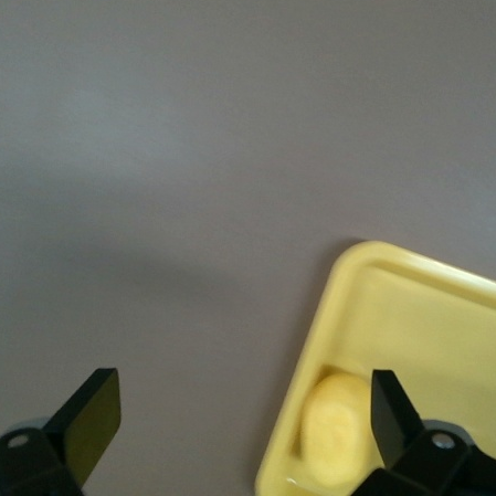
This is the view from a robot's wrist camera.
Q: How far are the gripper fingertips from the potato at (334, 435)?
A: 22.1 cm
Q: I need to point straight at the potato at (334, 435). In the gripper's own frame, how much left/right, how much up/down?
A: 6.0 cm right, 11.8 cm down
